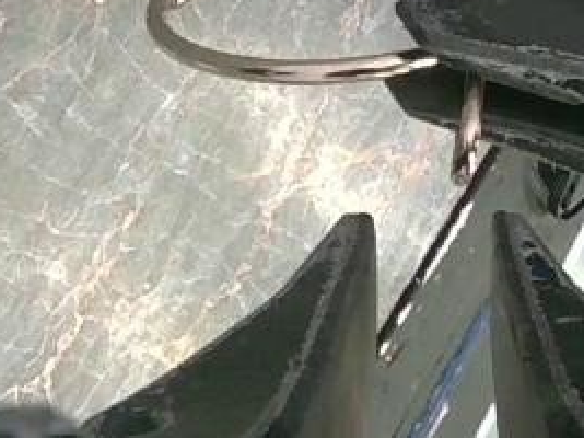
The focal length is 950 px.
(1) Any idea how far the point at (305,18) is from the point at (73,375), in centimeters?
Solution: 12.7 centimeters
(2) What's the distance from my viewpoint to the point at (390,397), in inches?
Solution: 16.2 inches
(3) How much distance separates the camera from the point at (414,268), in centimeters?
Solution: 40.1 centimeters
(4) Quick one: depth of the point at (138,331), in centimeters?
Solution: 28.9 centimeters
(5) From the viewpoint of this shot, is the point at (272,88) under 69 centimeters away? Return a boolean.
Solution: true
